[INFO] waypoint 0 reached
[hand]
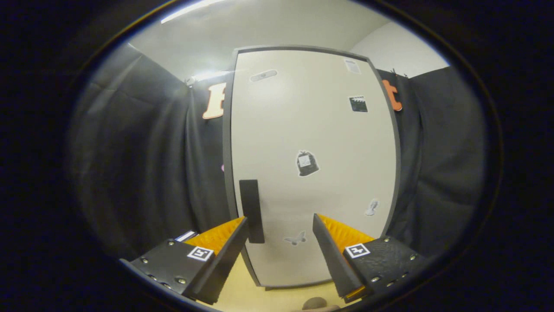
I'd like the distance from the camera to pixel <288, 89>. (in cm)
That's 21.9 centimetres.
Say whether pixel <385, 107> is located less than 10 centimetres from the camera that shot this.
nope
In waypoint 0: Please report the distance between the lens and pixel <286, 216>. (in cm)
22.9 centimetres.
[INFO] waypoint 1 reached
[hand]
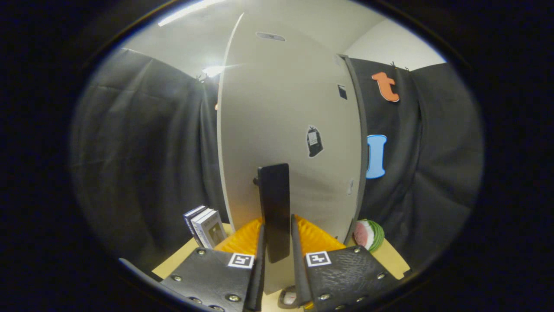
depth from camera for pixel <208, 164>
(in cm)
The camera is 87.3 centimetres from pixel <208, 164>.
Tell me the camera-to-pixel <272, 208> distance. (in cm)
It's 12.0 centimetres away.
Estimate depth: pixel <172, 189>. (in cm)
Its depth is about 66.6 centimetres.
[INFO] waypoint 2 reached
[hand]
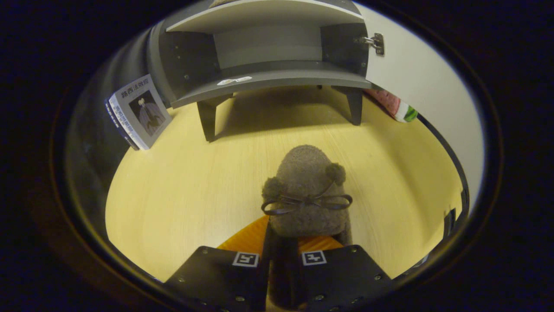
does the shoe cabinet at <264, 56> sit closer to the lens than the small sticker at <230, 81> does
nope
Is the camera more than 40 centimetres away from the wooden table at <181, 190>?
nope
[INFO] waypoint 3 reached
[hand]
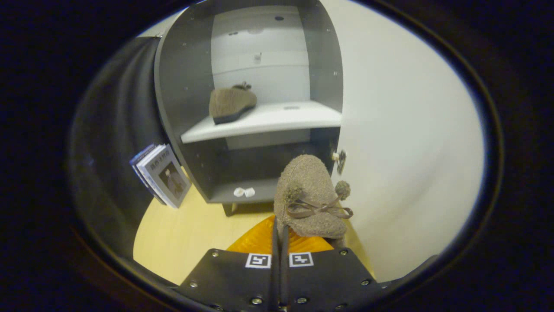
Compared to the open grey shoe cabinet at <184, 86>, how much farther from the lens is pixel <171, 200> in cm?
Depth difference is 18.6 centimetres.
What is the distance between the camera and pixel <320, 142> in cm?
43.6 centimetres or so.
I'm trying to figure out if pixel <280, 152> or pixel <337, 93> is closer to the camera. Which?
That would be pixel <337, 93>.
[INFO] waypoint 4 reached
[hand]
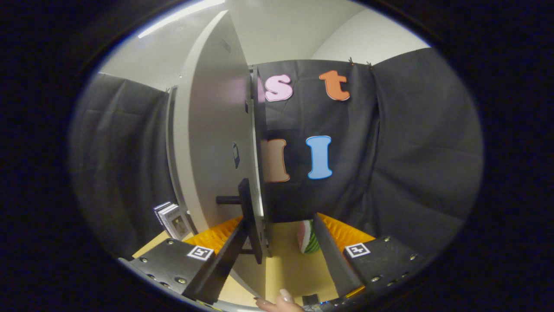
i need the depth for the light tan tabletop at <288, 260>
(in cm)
Maybe 52.5 centimetres.
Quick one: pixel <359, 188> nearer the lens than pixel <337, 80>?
nope
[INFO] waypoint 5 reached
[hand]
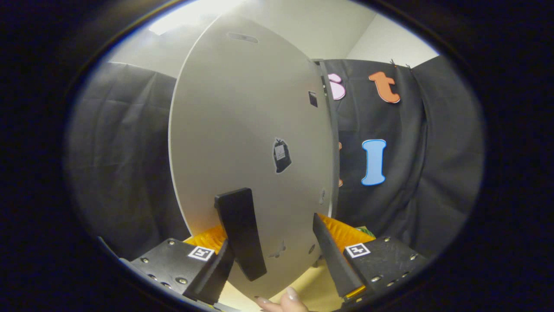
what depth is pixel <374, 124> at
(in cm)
I'd estimate 62.5 centimetres.
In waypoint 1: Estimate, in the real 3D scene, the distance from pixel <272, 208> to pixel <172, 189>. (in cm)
Straight line: 86.1 centimetres.
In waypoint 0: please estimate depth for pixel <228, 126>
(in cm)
Its depth is about 22.8 centimetres.
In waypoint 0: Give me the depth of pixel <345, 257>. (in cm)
Estimated at 6.1 centimetres.
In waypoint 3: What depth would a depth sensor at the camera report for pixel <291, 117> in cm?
Close to 25.5 centimetres.
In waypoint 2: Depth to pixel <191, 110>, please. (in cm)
About 41.9 centimetres from the camera.
